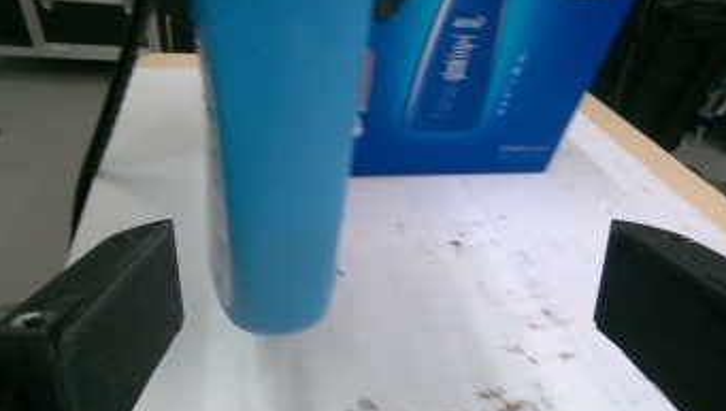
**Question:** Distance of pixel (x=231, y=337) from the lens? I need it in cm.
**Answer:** Depth: 25.2 centimeters.

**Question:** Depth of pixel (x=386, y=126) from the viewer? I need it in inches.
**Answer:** It's roughly 14.2 inches from the lens.

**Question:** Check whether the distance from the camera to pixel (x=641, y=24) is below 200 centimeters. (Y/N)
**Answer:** Y

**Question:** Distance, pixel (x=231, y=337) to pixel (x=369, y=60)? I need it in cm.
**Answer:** Around 20.3 centimeters, point to point.

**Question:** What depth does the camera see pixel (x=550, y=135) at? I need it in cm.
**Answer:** Close to 40.6 centimeters.

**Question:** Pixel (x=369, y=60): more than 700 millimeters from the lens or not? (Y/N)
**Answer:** N

